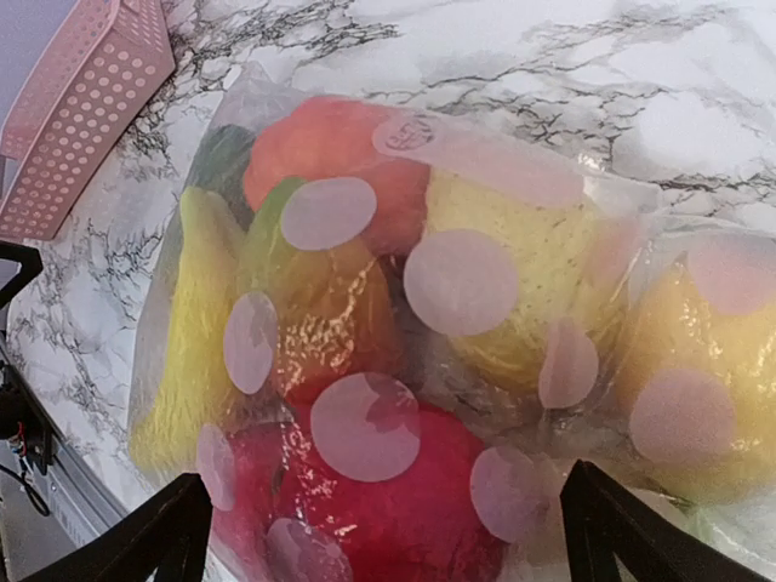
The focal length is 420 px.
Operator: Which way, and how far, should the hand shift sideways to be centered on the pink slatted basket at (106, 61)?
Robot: The side offset from the fingertips to the pink slatted basket at (106, 61) works out to 22.9 centimeters to the left.
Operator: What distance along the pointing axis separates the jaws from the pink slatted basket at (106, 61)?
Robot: Projected onto the approach axis, the distance from the fingertips to the pink slatted basket at (106, 61) comes to 25.7 centimeters.
